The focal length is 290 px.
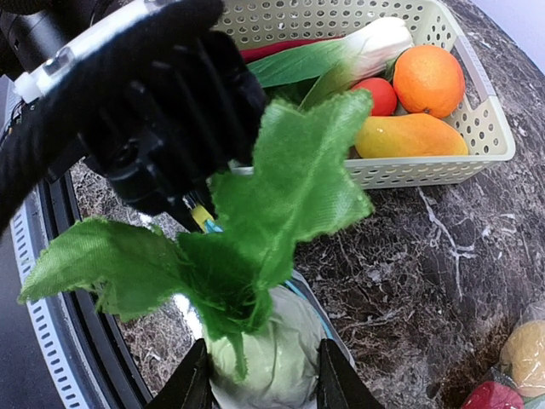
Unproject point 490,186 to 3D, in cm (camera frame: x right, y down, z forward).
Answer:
(25.2, -2.1, 25.7)

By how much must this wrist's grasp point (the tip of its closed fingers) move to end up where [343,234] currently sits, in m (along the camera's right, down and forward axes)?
(0.072, -0.025, 0.167)

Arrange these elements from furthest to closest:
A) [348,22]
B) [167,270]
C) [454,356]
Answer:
[348,22], [454,356], [167,270]

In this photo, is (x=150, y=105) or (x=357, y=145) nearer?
(x=150, y=105)

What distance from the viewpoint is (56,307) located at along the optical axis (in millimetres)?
260

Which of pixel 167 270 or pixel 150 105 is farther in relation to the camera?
pixel 167 270

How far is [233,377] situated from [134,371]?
0.232m

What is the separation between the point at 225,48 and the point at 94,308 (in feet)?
1.004

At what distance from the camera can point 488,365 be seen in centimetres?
20.6

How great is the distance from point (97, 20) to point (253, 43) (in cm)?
26.1

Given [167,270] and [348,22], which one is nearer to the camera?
[167,270]

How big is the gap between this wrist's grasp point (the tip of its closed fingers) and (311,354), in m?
0.020

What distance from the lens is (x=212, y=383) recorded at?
0.273ft

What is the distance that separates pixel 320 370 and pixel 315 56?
0.238m

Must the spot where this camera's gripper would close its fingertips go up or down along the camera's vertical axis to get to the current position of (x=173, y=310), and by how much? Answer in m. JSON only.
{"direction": "down", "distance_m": 0.047}

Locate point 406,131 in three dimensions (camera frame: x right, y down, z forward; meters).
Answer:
(0.119, -0.062, 0.220)

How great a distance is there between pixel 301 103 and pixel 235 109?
0.199 m

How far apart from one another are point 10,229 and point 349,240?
0.427 meters

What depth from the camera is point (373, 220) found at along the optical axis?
0.261 meters

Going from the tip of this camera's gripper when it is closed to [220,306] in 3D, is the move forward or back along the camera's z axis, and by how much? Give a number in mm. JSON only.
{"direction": "back", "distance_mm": 22}

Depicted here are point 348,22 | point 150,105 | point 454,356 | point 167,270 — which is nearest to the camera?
point 150,105

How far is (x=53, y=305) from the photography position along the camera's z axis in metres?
0.261

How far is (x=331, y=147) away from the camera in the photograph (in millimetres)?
51

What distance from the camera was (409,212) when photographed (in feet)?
0.851

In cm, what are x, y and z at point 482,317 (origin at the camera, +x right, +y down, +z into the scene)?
(21.9, 11.3, 22.1)

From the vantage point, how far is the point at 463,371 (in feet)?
0.686

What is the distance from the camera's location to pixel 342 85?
0.821 ft
